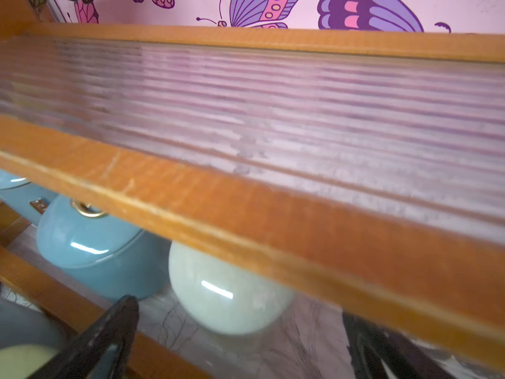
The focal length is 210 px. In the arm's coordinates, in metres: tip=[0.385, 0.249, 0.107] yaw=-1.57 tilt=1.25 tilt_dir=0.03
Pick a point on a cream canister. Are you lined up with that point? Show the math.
Cream canister: at (228, 292)
Going straight down, the gripper lands at: (239, 307)
Gap right in the image: about -0.005 m
Gap up in the image: about 0.006 m
Image right, in the arm's axes = (cos(yaw), sin(yaw)) = (cos(-1.57), sin(-1.57)) = (0.001, -1.000)
Image up, in the arm's axes = (-sin(yaw), cos(yaw)) = (1.000, 0.001)
Move = gap right * image right + gap up * image up = -0.005 * (0.001, -1.000) + 0.006 * (1.000, 0.001) = (0.006, 0.005) m
New position = tip + move = (0.385, 0.249) + (0.006, 0.005) = (0.391, 0.254) m
Distance to move = sqrt(0.006^2 + 0.005^2) = 0.008 m
Lined up (within 0.02 m)? 0.008 < 0.02, so yes
